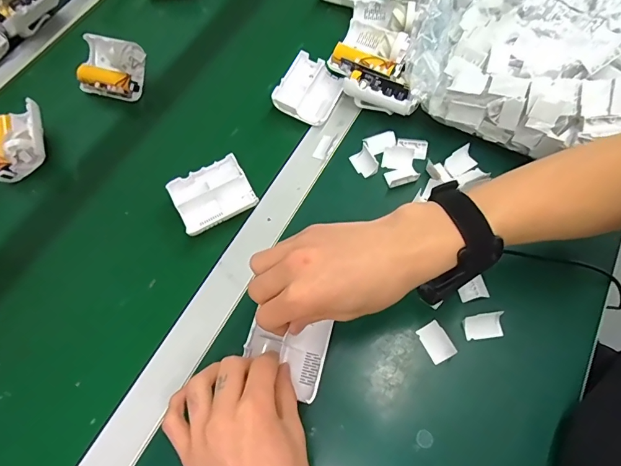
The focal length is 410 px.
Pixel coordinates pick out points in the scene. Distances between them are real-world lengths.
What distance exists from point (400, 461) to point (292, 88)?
1.291 feet

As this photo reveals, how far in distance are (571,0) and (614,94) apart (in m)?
0.097

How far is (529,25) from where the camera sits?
0.389 m

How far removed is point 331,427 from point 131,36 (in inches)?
24.49

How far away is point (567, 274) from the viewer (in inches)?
14.62

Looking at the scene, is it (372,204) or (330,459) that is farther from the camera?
(372,204)

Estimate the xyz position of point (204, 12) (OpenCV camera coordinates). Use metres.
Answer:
(-0.163, -0.339, 0.626)

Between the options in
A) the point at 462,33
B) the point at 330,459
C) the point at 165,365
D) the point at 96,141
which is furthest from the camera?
the point at 96,141

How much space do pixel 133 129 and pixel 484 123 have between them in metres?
0.424

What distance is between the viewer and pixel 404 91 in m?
0.427

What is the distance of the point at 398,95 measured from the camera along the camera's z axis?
0.430 meters

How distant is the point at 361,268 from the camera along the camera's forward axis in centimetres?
28.1

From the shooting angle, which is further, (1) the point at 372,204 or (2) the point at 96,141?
(2) the point at 96,141

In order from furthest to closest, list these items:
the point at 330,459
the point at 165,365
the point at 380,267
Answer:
the point at 165,365 → the point at 330,459 → the point at 380,267

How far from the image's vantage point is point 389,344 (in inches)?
14.40

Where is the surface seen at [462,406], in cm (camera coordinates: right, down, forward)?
(12.7, 14.5, 34.2)

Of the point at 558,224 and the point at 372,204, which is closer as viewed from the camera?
the point at 558,224

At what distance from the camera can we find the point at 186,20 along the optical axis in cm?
62.9

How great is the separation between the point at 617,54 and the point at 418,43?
0.605ft

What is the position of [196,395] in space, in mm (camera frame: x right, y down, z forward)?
(-83, 119, 298)

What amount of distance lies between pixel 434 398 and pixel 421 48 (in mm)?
357

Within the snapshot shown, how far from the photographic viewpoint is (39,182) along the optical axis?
487 millimetres

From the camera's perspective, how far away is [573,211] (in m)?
0.296
